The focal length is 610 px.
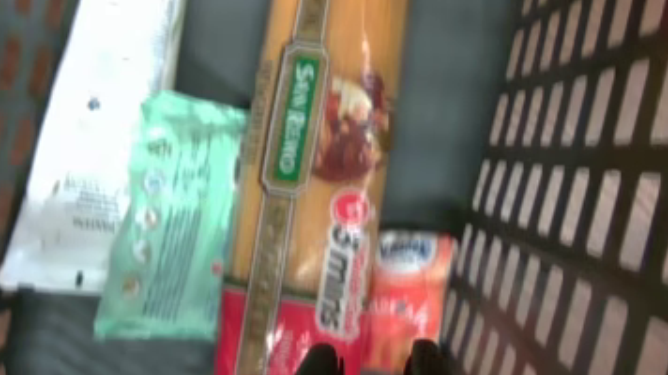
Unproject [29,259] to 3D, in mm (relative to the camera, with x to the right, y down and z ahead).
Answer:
(-157, 37, 324)

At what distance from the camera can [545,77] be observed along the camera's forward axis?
0.271m

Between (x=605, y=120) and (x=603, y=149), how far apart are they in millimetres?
11

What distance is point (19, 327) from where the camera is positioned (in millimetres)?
352

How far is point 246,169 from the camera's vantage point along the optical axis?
320mm

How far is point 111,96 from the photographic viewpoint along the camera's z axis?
1.046ft

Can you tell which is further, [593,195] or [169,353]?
[169,353]

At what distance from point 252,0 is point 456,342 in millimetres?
218

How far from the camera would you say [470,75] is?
1.127 feet

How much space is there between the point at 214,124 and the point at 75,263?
4.13 inches

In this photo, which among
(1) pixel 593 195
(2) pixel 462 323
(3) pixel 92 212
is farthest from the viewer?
(3) pixel 92 212

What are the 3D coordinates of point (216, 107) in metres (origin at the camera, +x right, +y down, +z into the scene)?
(-0.063, -0.044, 0.333)

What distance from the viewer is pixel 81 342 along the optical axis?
0.362 metres

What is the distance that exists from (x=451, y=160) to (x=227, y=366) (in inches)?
6.42

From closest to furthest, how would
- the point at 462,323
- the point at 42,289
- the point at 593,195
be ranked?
the point at 593,195 → the point at 462,323 → the point at 42,289

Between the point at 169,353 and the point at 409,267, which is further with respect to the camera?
the point at 169,353

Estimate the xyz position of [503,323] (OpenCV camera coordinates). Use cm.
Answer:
(7.0, 5.6, 25.0)

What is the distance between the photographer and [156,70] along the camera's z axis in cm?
32.2

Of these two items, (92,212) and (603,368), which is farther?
(92,212)

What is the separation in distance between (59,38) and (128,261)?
0.120 metres

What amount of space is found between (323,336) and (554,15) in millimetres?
191

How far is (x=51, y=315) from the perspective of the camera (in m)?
0.360

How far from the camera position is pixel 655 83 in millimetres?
173
